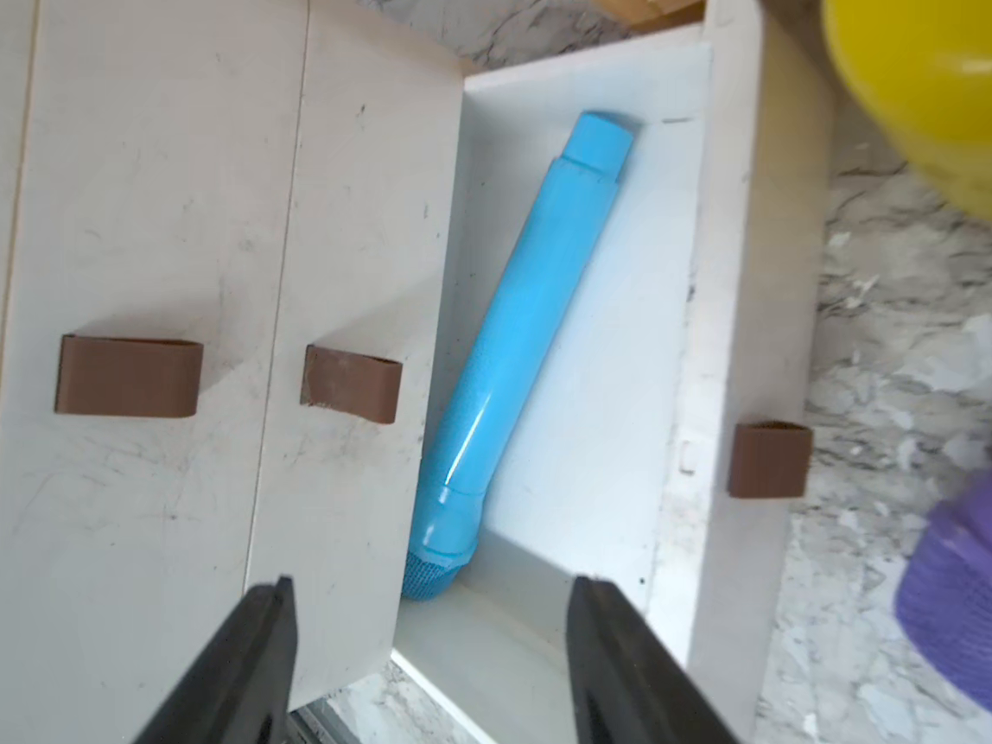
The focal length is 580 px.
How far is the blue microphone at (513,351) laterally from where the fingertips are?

Right by 45 mm.

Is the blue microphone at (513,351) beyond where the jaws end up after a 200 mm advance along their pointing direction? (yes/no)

No.

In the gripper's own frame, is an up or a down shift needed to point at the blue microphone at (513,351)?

Down.

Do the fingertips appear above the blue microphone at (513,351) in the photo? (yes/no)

No.

